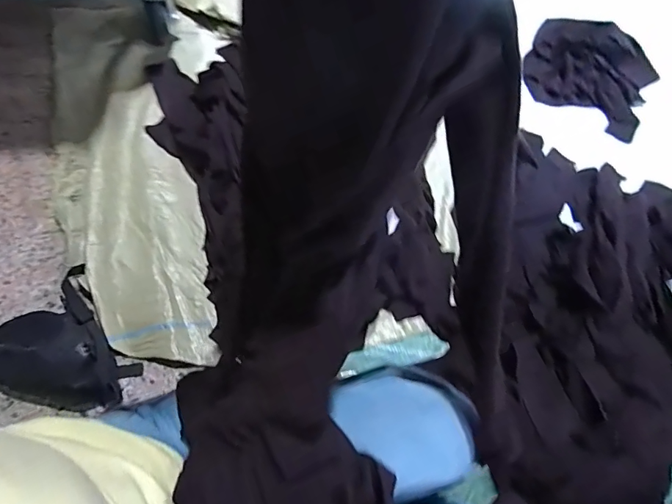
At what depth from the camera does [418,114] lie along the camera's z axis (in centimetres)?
28.8

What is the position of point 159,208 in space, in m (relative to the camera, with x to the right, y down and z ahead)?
(-0.397, -0.098, 0.982)

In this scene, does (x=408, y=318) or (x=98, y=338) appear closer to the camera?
(x=98, y=338)

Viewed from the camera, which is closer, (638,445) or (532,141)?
(638,445)

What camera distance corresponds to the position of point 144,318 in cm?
87.9

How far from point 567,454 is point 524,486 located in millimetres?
94

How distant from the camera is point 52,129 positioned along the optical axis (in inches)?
41.48

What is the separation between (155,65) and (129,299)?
2.084 feet

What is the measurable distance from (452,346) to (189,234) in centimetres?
61.8

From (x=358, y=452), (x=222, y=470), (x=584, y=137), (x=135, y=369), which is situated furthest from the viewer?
(x=584, y=137)

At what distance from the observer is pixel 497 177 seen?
35.1 centimetres

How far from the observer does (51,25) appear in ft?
3.74

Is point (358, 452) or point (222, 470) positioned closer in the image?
point (222, 470)

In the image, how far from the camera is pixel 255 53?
13.14 inches

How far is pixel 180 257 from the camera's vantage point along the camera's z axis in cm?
94.6

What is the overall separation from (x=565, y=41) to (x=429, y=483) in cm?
118.1

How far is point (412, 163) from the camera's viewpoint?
0.31m

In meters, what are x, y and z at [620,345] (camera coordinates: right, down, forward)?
(0.492, 0.162, 0.757)

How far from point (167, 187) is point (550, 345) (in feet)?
2.86

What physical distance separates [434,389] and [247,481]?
0.23 metres

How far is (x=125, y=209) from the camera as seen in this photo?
100.2 centimetres

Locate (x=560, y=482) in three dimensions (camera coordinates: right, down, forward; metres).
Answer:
(0.383, 0.394, 0.751)

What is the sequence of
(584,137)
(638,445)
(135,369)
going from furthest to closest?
(584,137) > (135,369) > (638,445)
